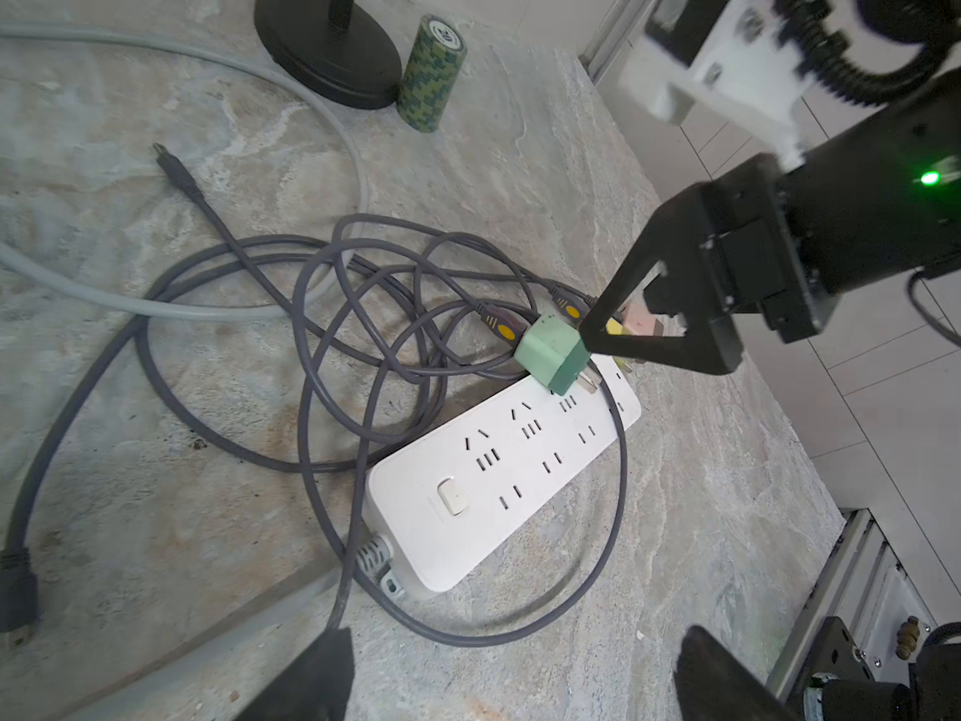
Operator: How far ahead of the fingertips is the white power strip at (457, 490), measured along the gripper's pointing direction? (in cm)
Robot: 12.3 cm
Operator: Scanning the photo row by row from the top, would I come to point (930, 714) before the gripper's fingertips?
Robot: no
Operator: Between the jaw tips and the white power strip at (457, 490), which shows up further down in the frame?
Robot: the jaw tips
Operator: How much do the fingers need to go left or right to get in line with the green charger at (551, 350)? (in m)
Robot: right 0.025 m
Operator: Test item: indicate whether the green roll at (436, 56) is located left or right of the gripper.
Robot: left
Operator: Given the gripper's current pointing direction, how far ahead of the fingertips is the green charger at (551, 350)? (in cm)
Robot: 20.6 cm
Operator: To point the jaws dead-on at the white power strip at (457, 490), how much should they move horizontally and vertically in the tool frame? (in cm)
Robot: left 3.1 cm, down 5.7 cm
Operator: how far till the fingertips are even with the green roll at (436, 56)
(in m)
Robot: 0.344 m
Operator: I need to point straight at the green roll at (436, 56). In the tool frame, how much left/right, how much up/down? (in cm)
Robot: left 6.0 cm, up 16.2 cm
